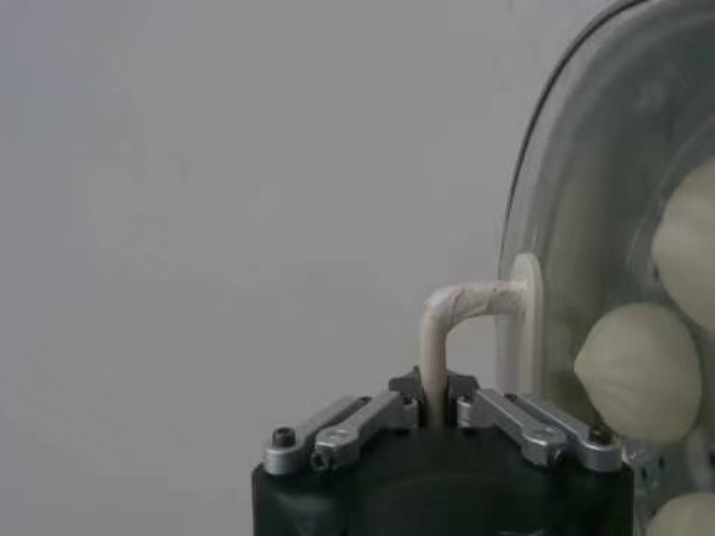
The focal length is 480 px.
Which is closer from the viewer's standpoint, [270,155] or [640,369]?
[640,369]

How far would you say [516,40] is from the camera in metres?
0.478

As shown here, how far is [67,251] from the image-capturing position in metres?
0.494

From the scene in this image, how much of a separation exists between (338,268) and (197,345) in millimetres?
162

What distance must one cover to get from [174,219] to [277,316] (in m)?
0.140

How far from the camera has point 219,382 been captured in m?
0.499

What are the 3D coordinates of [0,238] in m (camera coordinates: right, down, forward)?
(-0.343, -0.029, 0.493)

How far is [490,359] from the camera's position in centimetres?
49.7

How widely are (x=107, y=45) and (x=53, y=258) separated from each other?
0.693ft

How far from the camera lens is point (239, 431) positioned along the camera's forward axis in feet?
1.644

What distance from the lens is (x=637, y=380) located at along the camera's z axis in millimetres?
234

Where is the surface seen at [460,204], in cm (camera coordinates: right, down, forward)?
(10.8, -6.5, 48.9)

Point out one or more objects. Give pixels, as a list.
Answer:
- clear glass lid (590,204)

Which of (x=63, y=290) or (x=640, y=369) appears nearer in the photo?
(x=640, y=369)

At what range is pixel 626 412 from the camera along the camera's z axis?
0.239 metres

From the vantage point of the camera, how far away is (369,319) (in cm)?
49.5

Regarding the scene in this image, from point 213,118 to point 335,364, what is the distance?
0.899ft
